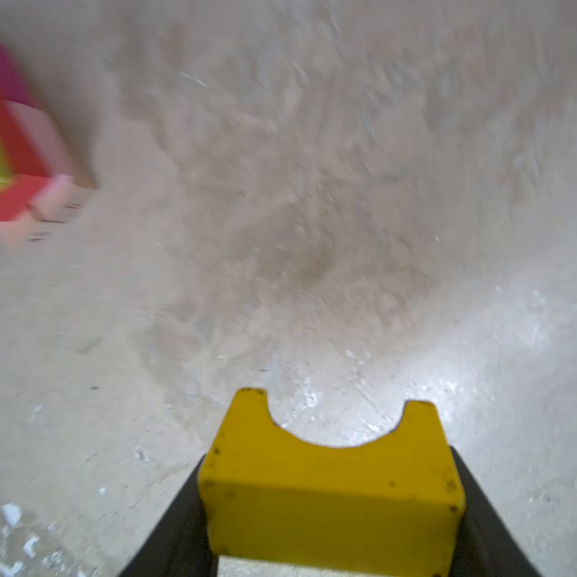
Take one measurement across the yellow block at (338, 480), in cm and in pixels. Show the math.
Real size: about 5.7 cm
Endpoints: (202, 465), (464, 494)
Size in the image = sqrt((464 - 202)^2 + (494 - 465)^2) = 264 px
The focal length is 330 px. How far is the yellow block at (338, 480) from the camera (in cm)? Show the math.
Distance from the camera = focal length * real size / size in the image = 330 * 5.7 / 264 = 7.1 cm
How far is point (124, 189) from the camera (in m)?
0.162
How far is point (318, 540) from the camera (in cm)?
7.0
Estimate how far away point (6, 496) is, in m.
0.208
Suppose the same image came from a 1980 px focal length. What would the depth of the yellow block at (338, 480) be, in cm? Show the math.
Distance from the camera = focal length * real size / size in the image = 1980 * 5.7 / 264 = 42.8 cm
